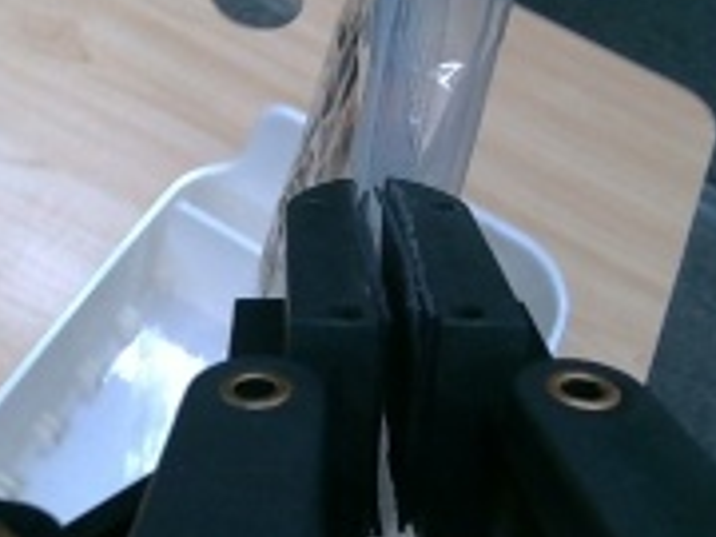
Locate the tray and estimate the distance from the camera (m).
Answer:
(89,359), 0.313 m

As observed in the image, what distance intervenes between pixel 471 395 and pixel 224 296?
26.2 centimetres

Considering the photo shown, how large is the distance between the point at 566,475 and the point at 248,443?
0.024 m

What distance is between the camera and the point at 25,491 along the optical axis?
11.80 inches

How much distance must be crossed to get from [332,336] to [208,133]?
329mm

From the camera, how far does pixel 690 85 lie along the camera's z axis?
4.636ft

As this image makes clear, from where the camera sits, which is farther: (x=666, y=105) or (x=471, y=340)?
(x=666, y=105)

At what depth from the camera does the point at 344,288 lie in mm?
87

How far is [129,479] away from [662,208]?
11.29 inches

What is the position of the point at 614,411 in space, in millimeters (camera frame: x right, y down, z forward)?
(20, 11, 71)

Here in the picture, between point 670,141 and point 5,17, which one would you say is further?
point 670,141

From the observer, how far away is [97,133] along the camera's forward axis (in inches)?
15.02

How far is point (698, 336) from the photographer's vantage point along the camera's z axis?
1174 millimetres

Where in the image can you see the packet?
(447,1)

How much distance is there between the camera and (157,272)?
1.085 feet

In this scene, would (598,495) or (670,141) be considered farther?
(670,141)

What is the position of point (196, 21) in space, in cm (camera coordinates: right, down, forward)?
(-8.2, -12.5, 42.7)

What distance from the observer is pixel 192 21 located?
0.427 metres

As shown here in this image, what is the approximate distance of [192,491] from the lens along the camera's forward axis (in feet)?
0.200
